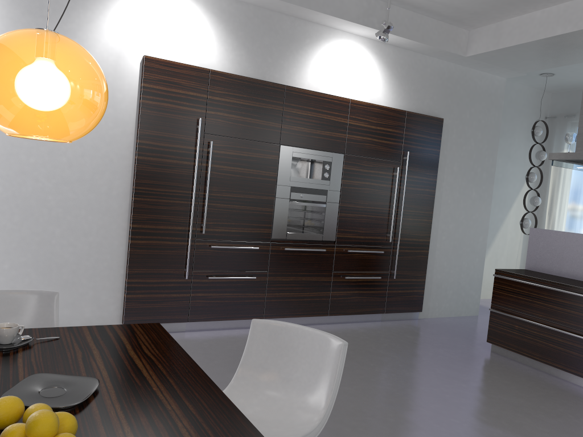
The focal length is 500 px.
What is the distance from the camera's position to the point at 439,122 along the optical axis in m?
6.12

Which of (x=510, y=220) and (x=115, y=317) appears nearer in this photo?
(x=115, y=317)

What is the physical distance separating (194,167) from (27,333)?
9.40 ft

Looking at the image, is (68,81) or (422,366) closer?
(68,81)

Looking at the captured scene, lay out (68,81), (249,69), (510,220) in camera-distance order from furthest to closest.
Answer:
(510,220), (249,69), (68,81)

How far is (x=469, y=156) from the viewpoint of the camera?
651 centimetres

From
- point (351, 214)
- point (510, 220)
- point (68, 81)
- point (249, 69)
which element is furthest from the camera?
point (510, 220)

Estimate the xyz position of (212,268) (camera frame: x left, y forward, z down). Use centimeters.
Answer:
(76, 489, 48)

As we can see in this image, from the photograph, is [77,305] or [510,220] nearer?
[77,305]

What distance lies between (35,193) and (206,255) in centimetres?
157

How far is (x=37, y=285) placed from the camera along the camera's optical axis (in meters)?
4.22

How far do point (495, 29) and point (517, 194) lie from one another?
3.58 meters

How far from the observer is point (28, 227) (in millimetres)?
4145

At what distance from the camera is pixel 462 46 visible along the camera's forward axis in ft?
19.2

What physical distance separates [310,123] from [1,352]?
13.0 feet

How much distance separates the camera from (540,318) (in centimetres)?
469

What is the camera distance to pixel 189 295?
480cm

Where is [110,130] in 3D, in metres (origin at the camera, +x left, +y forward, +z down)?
(1.57, 4.38, -0.76)

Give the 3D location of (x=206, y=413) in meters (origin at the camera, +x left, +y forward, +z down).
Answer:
(0.25, 1.46, 0.56)

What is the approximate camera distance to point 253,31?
194 inches

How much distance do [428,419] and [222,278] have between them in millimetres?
2313

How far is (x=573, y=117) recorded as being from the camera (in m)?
8.09

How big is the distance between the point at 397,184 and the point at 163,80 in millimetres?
2843
